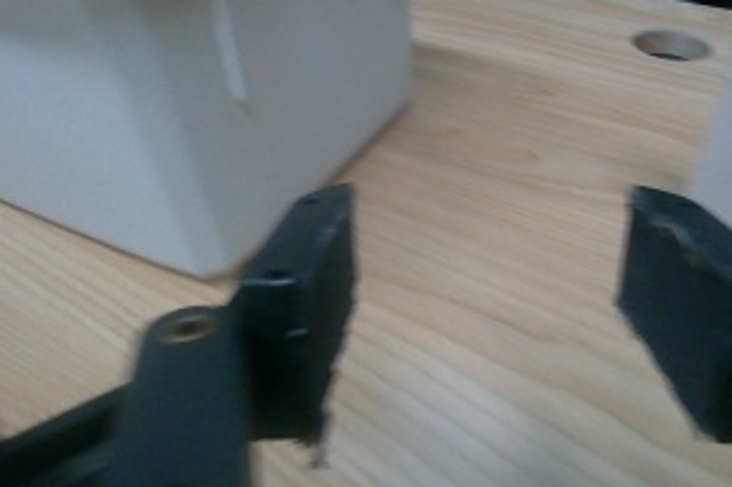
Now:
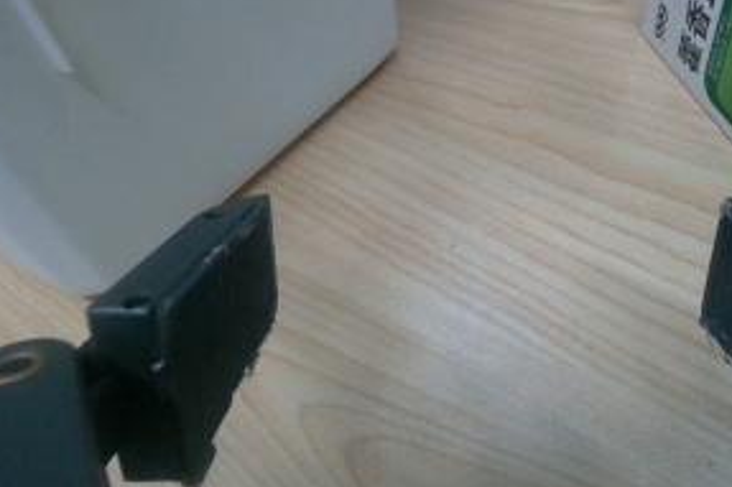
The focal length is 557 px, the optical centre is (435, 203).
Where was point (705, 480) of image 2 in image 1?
out of view
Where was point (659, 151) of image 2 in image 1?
hidden
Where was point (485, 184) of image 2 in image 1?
[533, 465]
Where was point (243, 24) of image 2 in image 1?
hidden
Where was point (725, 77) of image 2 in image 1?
out of view
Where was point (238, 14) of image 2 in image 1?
hidden
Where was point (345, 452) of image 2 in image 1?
out of view
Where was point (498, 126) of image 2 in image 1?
[536, 369]
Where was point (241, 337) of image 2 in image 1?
on the gripper
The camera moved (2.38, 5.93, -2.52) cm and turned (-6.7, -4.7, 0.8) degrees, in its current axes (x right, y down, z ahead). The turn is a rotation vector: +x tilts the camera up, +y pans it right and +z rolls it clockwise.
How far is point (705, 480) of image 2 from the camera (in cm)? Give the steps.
Same point in image 1: out of view, so can't triangulate
Estimated depth ≈ 11.6 cm
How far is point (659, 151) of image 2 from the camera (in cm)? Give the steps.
Same point in image 1: hidden, so can't triangulate
Estimated depth ≈ 18.6 cm
